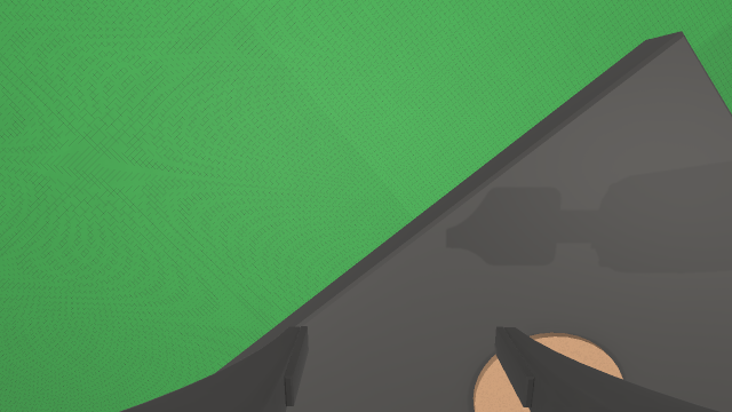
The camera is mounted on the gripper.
gripper advance to level with the spot at pixel (x=456, y=329): 86 millimeters
sensor-to-spot at pixel (x=474, y=373) distance: 231 millimeters
end effector tip to the spot at pixel (x=654, y=41) distance: 199 millimeters
